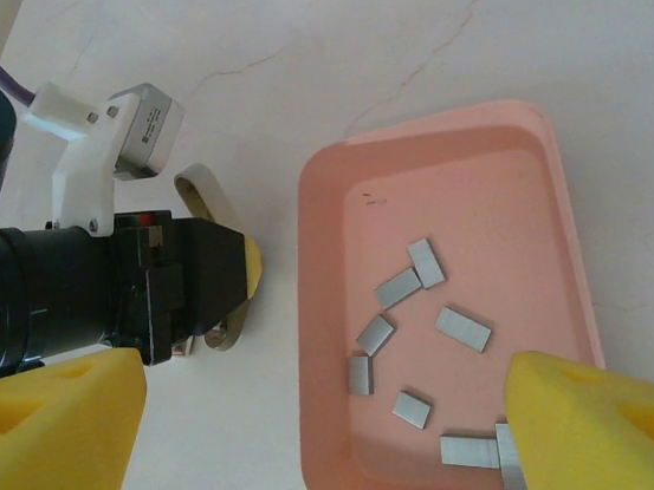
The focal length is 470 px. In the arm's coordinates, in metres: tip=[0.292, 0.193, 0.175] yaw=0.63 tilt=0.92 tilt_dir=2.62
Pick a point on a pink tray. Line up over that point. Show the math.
Pink tray: pixel (439, 124)
Where the gripper would land: (477, 375)
Gap right in the picture ≈ 0.001 m
Gap up in the picture ≈ 0.120 m
Picture right, in the arm's axes = (cos(yaw), sin(yaw)) = (cos(0.63), sin(0.63)) = (0.808, 0.589)
Picture up, in the arm's axes = (-sin(yaw), cos(yaw)) = (-0.589, 0.808)
Move = gap right * picture right + gap up * picture up = 0.001 * (0.808, 0.589) + 0.120 * (-0.589, 0.808) = (-0.070, 0.098) m
New position = tip + move = (0.292, 0.193) + (-0.070, 0.098) = (0.222, 0.291) m
Distance to move = sqrt((-0.070)^2 + 0.098^2) = 0.120 m
Lined up to begin with (within 0.02 m)? 0.120 >= 0.02, so no
